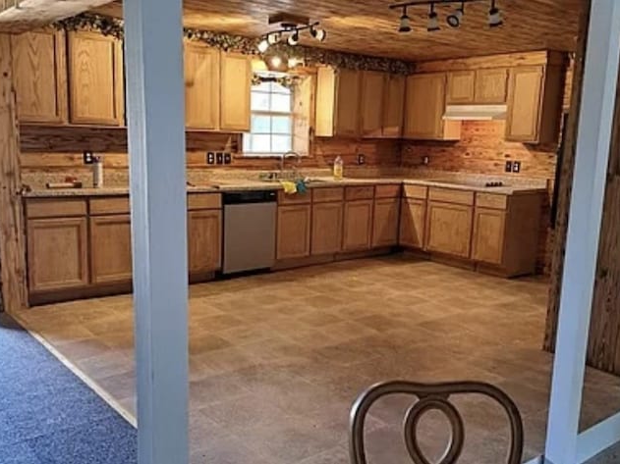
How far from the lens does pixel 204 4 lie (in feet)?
14.4

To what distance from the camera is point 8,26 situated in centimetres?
397

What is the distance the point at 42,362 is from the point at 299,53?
4.20m

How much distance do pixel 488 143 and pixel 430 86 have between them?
968 mm

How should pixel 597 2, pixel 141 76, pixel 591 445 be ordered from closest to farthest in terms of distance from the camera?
pixel 141 76 < pixel 597 2 < pixel 591 445

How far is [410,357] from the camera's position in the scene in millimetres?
3811

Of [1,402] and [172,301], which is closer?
[172,301]

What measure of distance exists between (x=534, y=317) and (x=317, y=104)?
3421 millimetres

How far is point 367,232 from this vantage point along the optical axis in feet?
22.1

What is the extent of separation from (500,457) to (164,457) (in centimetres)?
177

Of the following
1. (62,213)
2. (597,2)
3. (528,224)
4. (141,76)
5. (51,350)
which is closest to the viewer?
(141,76)

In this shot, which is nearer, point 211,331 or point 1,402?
point 1,402

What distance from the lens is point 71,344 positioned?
385 cm

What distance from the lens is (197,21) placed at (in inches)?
199

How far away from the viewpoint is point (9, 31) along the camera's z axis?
417 cm

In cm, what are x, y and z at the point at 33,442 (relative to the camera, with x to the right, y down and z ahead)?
(-127, 97, 268)

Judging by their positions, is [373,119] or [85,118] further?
[373,119]

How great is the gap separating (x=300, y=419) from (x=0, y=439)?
1.41 m

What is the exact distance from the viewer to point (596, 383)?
3.53 metres

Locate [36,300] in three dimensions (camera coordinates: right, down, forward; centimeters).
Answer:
(-218, 55, 466)

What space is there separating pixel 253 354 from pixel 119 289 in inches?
73.2

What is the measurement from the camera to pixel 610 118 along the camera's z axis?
2.38 metres

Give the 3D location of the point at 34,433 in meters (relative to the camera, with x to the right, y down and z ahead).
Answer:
(-1.31, 0.96, 2.77)
